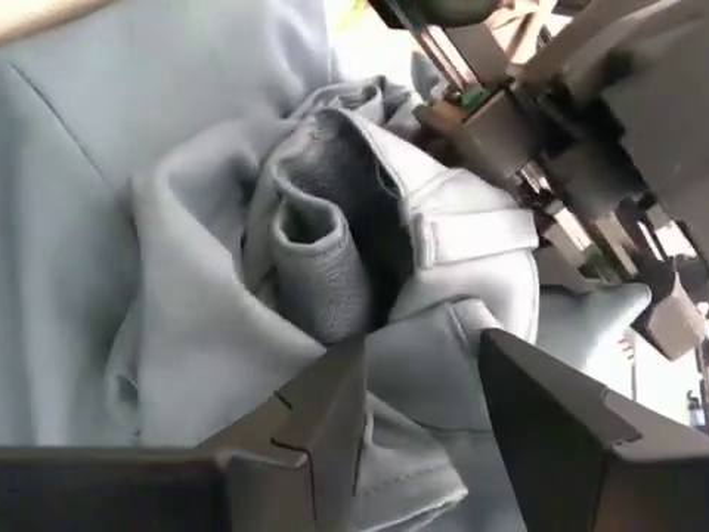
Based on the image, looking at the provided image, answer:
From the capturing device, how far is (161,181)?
120 mm

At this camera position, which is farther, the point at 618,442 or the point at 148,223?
the point at 148,223

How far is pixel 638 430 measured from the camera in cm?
6.1

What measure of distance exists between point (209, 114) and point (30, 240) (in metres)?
0.06

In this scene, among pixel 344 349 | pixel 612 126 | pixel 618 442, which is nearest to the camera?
pixel 618 442

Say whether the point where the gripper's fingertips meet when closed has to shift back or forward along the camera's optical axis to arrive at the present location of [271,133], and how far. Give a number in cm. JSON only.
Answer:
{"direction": "forward", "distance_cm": 4.8}

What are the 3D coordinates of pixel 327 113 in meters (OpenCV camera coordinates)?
(-0.007, -0.039, 0.122)

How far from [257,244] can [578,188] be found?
9.6cm

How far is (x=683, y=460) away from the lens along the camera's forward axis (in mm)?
47

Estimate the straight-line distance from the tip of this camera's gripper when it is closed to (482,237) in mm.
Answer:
34

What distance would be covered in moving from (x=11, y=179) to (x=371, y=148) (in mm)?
87

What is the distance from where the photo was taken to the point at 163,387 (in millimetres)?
112

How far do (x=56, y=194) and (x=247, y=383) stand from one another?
6.7 cm

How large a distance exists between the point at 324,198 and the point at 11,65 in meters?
0.08

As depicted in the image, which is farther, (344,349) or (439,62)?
(439,62)

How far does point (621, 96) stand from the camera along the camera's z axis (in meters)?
0.11

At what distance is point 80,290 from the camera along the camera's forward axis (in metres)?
0.12

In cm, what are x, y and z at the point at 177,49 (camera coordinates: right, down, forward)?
(-5.5, -6.7, 15.1)

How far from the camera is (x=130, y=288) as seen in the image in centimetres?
13.0

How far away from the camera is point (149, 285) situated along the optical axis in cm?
11.3

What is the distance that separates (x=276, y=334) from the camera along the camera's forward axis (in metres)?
0.11

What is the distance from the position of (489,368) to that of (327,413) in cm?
4.4

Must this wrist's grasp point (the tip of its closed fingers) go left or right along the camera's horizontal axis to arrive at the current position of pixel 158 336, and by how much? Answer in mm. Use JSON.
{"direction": "left", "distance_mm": 61}

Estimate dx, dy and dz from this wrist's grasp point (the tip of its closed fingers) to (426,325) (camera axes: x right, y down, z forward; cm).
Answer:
(0.1, -0.6, 0.1)

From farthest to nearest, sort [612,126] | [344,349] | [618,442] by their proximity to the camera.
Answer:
[612,126], [344,349], [618,442]

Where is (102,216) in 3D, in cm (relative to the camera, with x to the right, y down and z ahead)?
(-6.5, -1.3, 12.6)
